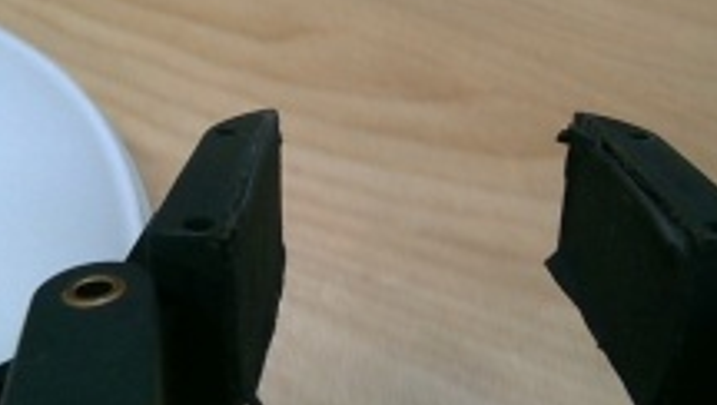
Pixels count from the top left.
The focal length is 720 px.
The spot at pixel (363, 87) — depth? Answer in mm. 197 mm or so.
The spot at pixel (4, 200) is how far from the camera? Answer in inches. Its depth is about 6.2 in.
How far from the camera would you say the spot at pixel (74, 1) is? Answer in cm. I'd say 21.4 cm.
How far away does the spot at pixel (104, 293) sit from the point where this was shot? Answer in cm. Somewhere near 7.2 cm.
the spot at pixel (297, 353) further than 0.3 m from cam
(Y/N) N
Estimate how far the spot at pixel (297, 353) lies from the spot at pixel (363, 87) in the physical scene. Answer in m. Approximately 0.081 m.
